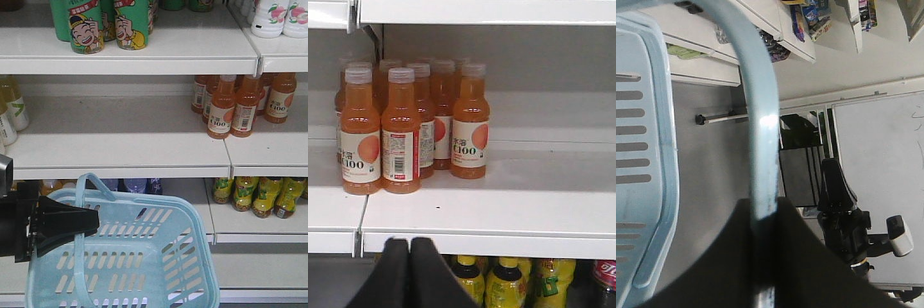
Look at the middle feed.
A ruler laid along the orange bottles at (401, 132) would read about 20 cm.
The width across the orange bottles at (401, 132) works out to 6 cm.
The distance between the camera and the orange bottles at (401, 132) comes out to 63 cm.
